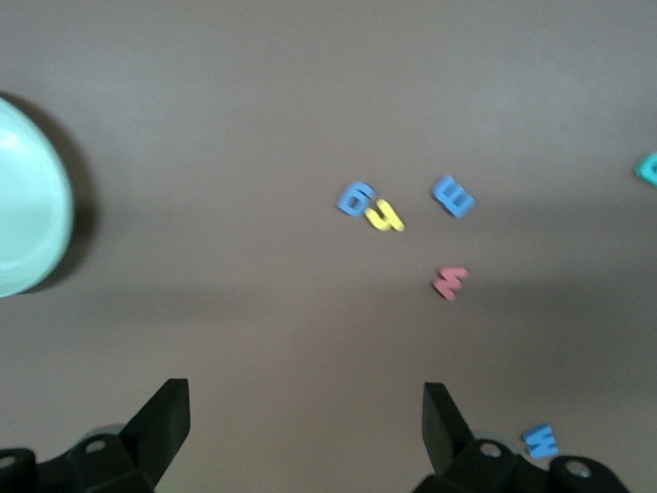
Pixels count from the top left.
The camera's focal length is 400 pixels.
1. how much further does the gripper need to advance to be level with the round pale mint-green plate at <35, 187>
221 millimetres
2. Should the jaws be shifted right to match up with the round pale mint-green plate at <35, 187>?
no
